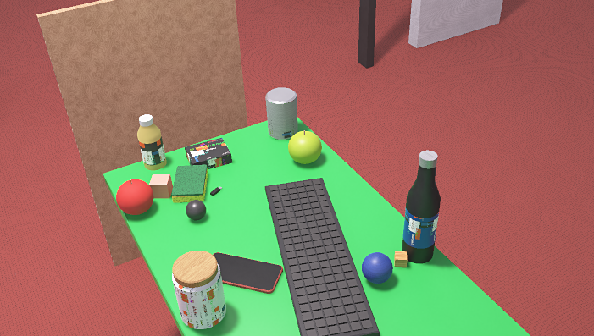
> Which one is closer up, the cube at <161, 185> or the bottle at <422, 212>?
The bottle.
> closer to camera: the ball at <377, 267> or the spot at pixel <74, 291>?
The ball at <377, 267>.
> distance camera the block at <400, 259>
1.15 metres.
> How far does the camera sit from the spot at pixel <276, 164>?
1.44 metres.
